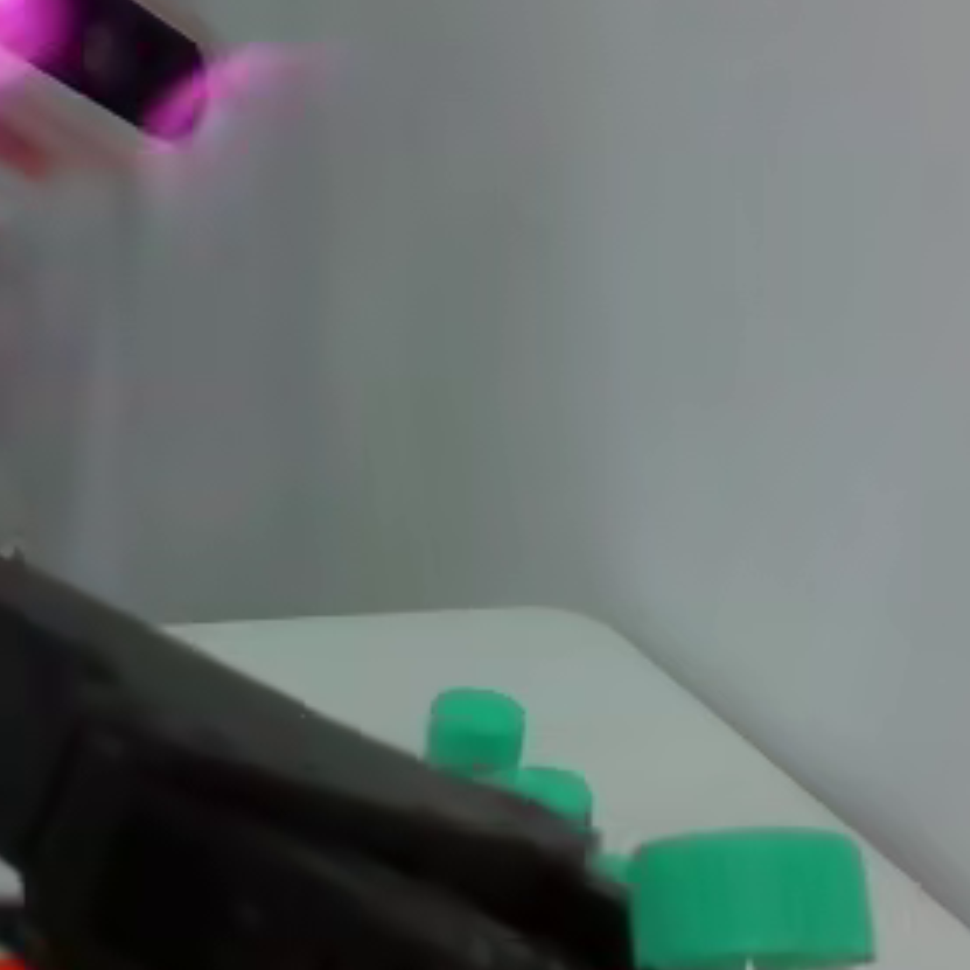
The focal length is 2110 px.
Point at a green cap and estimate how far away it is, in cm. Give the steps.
Position in the image: (477, 730)
Edge pixels: (428, 733), (523, 733)
Span in the image = 523 - 428 = 95 px
True span ≈ 1.9 cm
Depth = focal length * true span / span in the image = 2110 * 1.9 / 95 = 42.2 cm
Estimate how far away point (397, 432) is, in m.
0.88
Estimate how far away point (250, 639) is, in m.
0.69
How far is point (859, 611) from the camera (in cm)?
63.0
